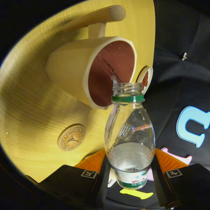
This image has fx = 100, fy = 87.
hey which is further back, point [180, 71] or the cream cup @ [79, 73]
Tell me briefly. Point [180, 71] sits farther back.
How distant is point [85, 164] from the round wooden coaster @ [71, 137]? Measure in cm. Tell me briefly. Roughly 13.4 centimeters in a straight line.
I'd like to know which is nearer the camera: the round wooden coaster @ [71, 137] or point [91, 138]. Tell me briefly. The closer one is the round wooden coaster @ [71, 137].
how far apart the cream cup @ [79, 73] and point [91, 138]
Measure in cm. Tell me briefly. My estimate is 27.5 centimeters.
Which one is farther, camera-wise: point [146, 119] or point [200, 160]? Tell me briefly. Point [200, 160] is further away.
